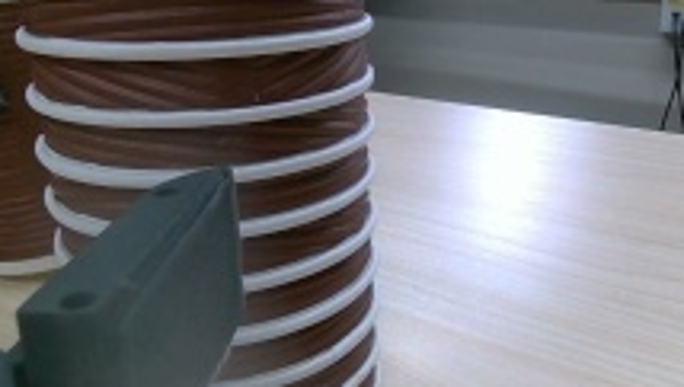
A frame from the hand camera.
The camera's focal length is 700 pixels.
What distance is there between the point at (171, 199) and the point at (461, 196) (m)?
approx. 0.295 meters

The point at (1, 36) and the point at (337, 372): which one is nearer to the camera?
the point at (337, 372)

How far back from the lens is the point at (621, 46) (m)?
approx. 1.372 meters

Along the viewing direction, how far away is the point at (298, 247) (m)?
approx. 0.173 meters

Would you say the point at (171, 199) is behind the point at (461, 196), depth-wise, from the camera's view?
no

Does the point at (500, 164) lie beyond 0.8 meters of the camera?
no

